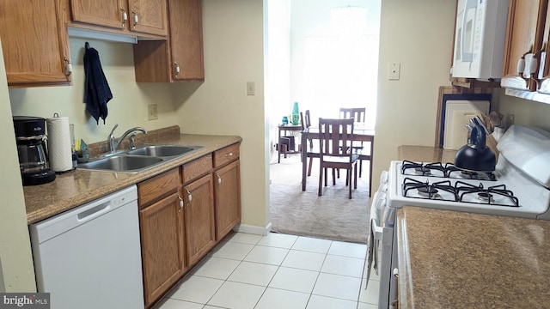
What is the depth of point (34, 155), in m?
1.687
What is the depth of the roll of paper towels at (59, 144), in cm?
187.1
